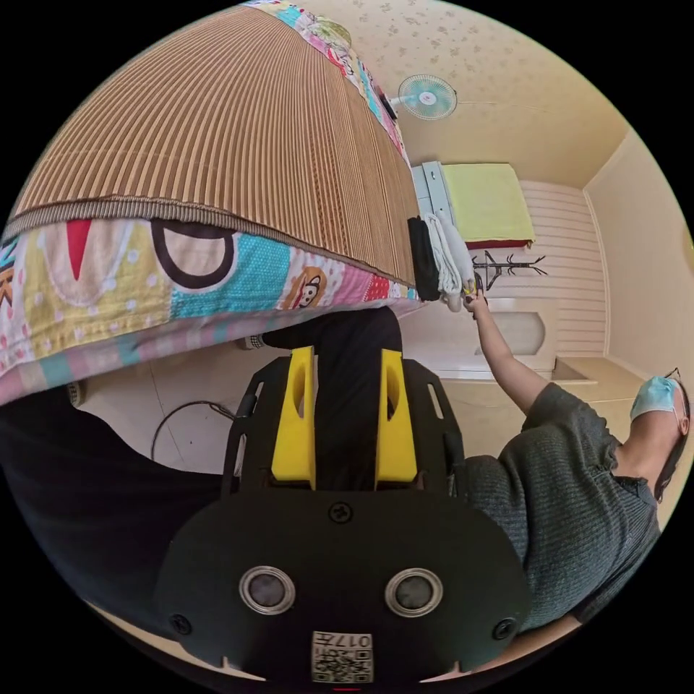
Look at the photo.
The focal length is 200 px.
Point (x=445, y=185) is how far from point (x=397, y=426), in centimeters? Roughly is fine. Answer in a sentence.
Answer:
The estimated distance from point (x=445, y=185) to point (x=397, y=426) is 256 cm.
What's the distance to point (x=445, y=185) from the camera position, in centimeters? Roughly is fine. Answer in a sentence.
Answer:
The z-distance from the camera to point (x=445, y=185) is 158 cm.
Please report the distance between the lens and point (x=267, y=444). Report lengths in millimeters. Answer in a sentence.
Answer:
From the viewpoint of this photo, point (x=267, y=444) is 69 mm away.
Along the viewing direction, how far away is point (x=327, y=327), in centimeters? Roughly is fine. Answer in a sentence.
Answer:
Seen from the camera, point (x=327, y=327) lies at a depth of 50 cm.
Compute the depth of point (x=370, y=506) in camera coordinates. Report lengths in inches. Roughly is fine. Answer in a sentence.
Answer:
Along the camera's viewing axis, point (x=370, y=506) is 2 in out.
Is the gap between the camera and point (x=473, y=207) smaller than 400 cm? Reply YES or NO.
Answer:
YES
